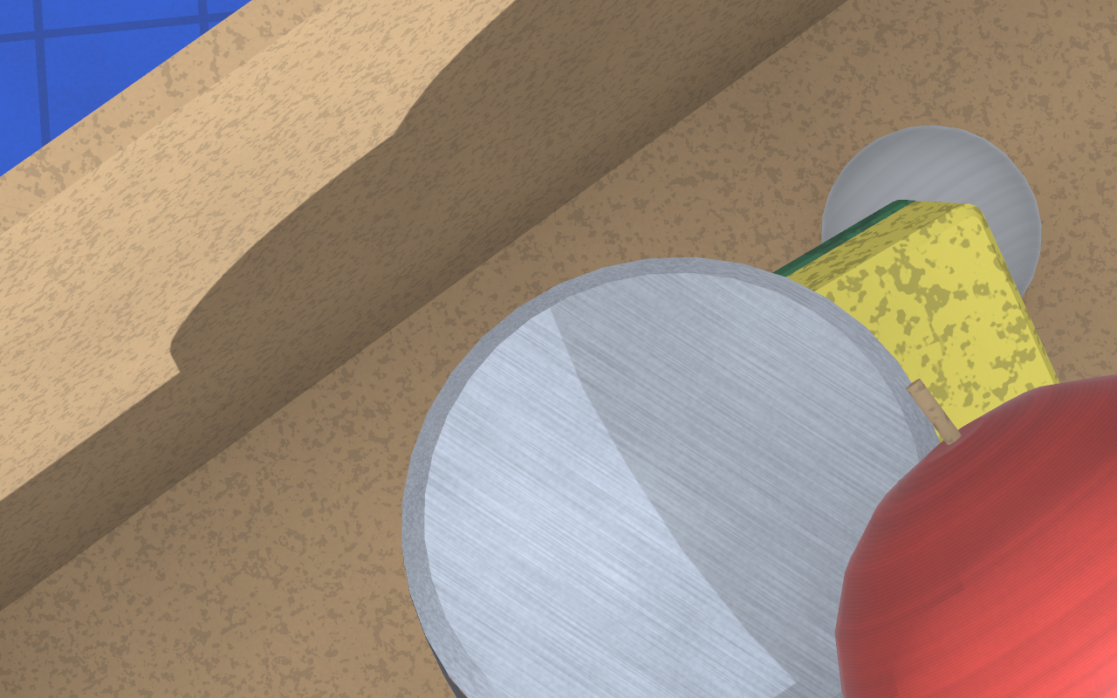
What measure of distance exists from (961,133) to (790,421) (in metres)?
0.129

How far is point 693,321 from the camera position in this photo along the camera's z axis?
66.7cm

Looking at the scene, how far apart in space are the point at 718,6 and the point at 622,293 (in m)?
0.109

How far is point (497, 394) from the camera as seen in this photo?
666 mm

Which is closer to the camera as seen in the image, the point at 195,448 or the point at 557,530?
the point at 557,530

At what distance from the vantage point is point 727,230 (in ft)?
2.630

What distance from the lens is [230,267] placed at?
708 mm

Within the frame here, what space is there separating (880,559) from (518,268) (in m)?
0.204

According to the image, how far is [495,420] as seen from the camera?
26.19 inches

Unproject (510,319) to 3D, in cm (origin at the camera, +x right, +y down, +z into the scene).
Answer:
(-0.8, -0.5, 67.3)

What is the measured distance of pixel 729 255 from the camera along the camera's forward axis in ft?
2.625

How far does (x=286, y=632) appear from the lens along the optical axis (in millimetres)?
782

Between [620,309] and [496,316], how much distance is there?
131 millimetres

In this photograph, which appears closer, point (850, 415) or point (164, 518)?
point (850, 415)

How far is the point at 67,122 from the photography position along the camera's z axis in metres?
0.814

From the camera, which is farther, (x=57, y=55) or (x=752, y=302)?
(x=57, y=55)

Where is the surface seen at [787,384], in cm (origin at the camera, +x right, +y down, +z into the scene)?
(3.5, 0.5, 66.3)

